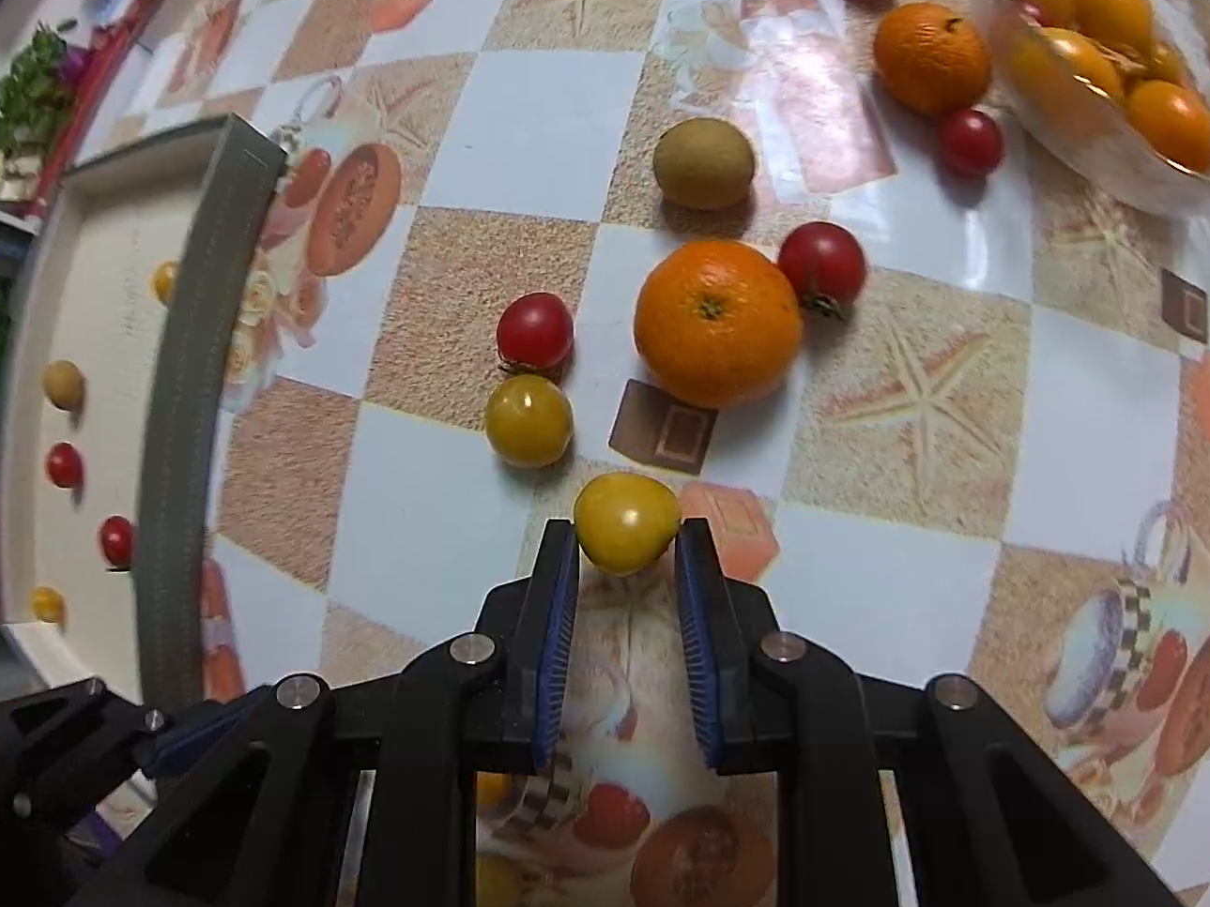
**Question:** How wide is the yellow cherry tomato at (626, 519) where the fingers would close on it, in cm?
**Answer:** 2.2

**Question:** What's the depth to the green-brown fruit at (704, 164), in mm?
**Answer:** 135

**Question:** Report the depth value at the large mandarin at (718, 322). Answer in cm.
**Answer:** 11.9

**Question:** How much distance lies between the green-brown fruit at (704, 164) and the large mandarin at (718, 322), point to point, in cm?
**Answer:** 4.5

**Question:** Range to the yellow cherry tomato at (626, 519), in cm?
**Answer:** 11.6

